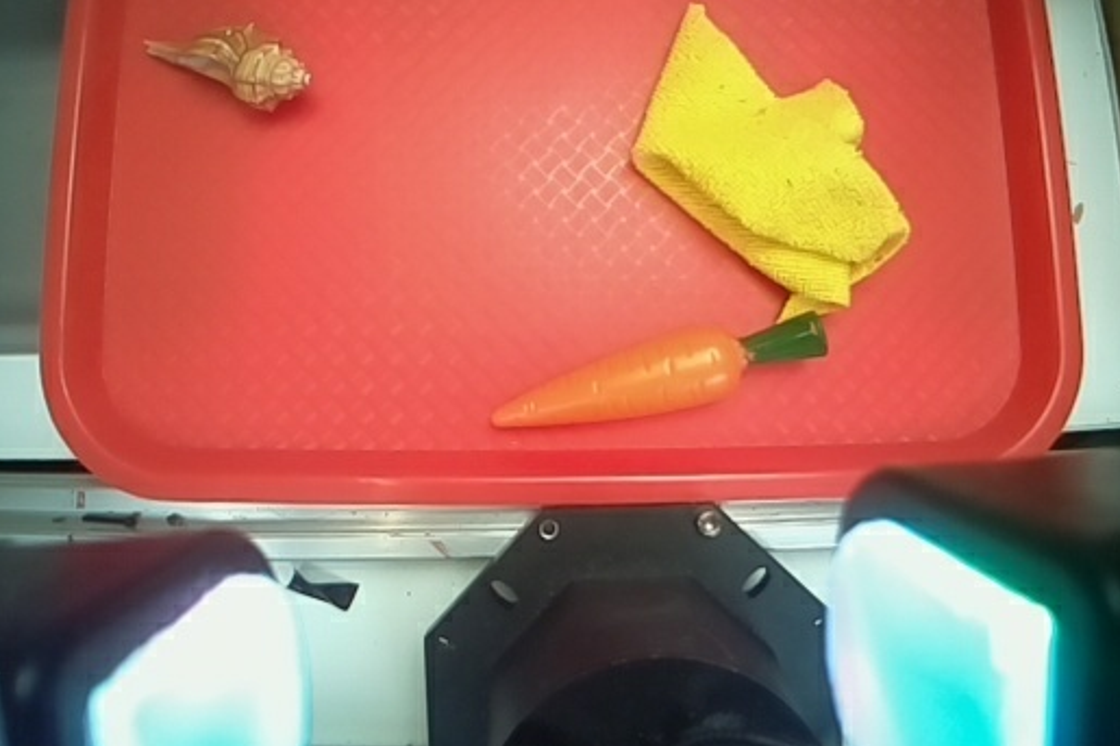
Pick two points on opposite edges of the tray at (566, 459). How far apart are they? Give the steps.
Real span ~ 41.2 cm
Edge pixels: (57, 143), (1062, 143)
Span in pixels = 1062 - 57 = 1005 px
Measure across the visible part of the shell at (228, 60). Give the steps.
Real span ~ 2.4 cm
Edge pixels: (219, 80), (246, 26)
Span in pixels = sqrt((246 - 219)**2 + (80 - 26)**2) = 60 px
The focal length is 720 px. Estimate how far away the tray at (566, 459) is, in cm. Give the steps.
Distance = focal length * real span / span in pixels = 720 * 41.2 / 1005 = 29.5 cm
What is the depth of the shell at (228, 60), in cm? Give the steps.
Distance = focal length * real span / span in pixels = 720 * 2.4 / 60 = 28.8 cm
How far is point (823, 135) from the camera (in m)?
0.25
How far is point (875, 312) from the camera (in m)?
0.29
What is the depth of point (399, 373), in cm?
28.5
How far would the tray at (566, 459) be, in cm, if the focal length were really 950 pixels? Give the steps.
Distance = focal length * real span / span in pixels = 950 * 41.2 / 1005 = 38.9 cm
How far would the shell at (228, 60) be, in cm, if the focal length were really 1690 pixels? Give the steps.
Distance = focal length * real span / span in pixels = 1690 * 2.4 / 60 = 67.6 cm
